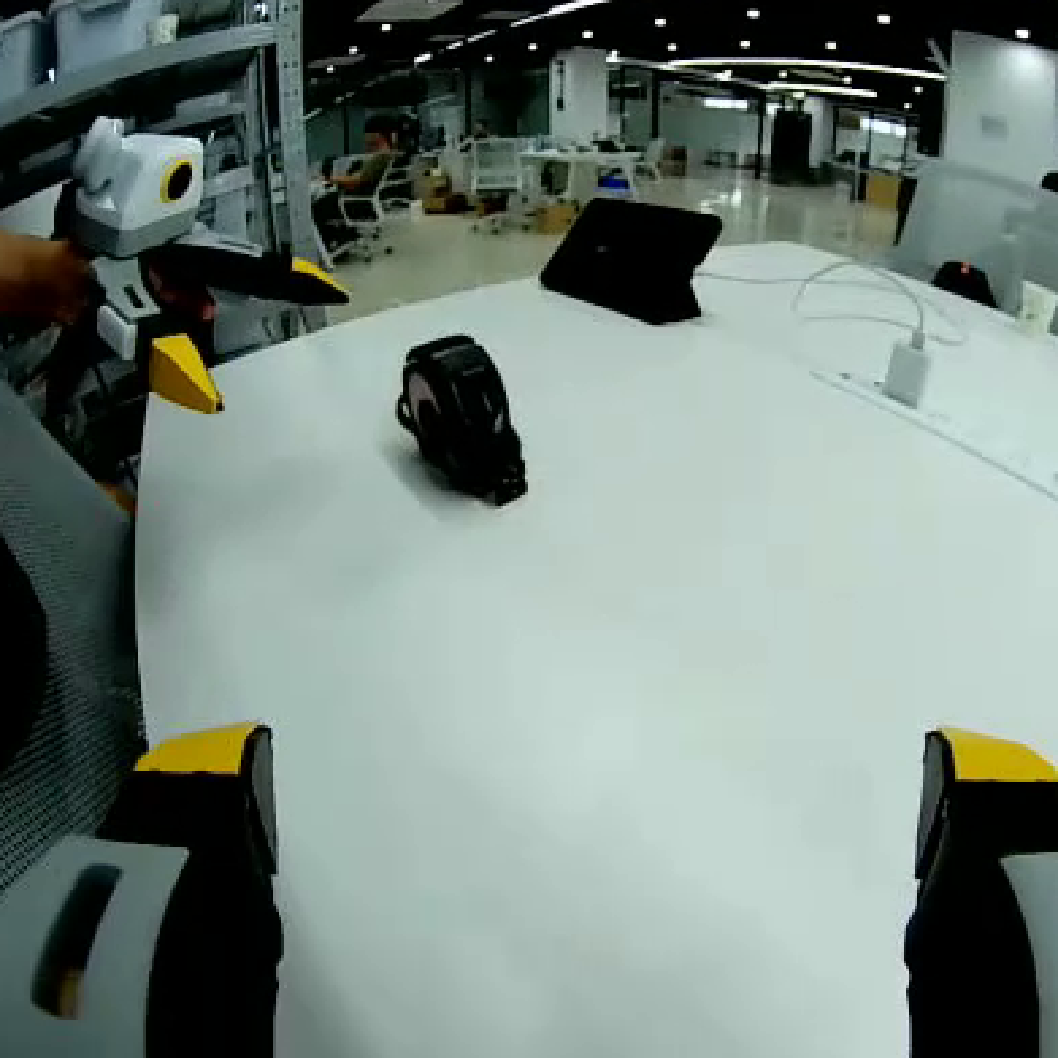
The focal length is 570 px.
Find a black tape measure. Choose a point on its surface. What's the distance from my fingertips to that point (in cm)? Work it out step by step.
Where the fingertips would meet: at (616, 714), depth ~ 12.5 cm
Black tape measure: at (450, 407), depth ~ 32.9 cm
Ahead = object depth - fingertip depth = 32.9 - 12.5 = 20.4 cm
Right of the fingertips ~ -9.1 cm
Down from the fingertips ~ -8.9 cm
Distance = sqrt(ahead**2 + right**2 + down**2) = sqrt(20.4**2 + (-9.1)**2 + (-8.9)**2) = 24.0 cm
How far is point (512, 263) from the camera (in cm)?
352.2
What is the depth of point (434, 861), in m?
0.161
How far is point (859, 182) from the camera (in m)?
4.631
